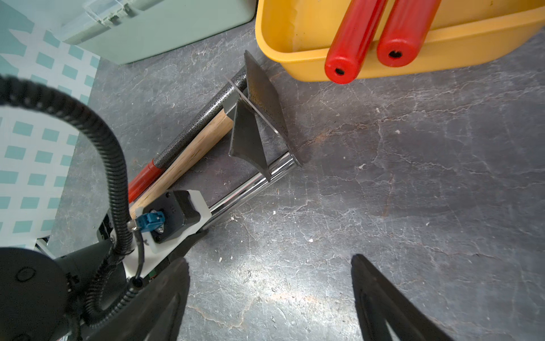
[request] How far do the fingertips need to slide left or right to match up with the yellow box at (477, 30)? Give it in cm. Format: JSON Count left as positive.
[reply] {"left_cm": -13.9}
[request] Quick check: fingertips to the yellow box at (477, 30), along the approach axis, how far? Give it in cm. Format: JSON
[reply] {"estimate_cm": 8.9}
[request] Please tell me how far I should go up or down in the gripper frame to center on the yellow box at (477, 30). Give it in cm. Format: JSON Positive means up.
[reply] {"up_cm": 10.6}
